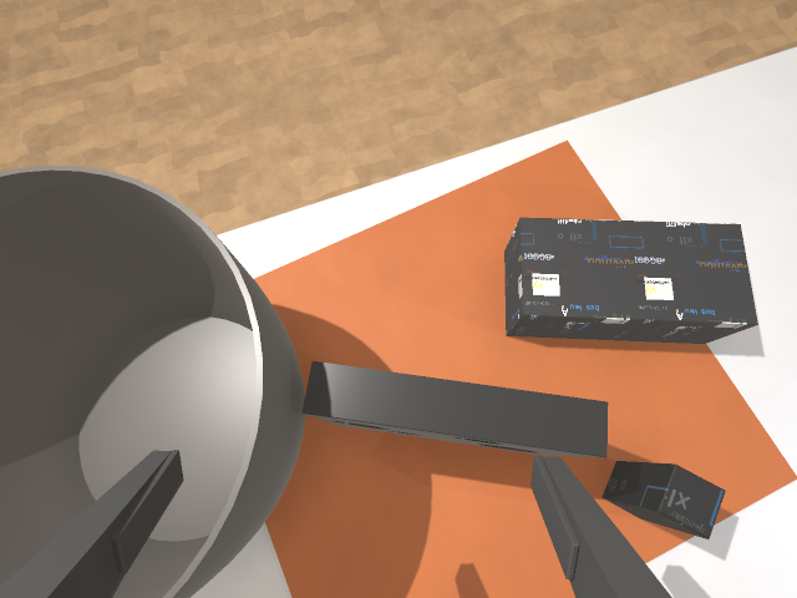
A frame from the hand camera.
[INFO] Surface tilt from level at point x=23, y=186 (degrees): 90
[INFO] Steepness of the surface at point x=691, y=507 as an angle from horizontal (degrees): 0
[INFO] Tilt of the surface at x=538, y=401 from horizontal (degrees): 0
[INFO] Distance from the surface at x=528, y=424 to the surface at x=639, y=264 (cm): 16.9
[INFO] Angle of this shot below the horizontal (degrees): 73
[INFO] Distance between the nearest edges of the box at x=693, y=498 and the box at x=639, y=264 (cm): 9.4
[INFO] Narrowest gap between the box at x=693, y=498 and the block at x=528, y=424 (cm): 5.2
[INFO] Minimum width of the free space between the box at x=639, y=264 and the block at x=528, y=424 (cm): 6.1
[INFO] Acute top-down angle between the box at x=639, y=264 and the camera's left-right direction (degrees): 3
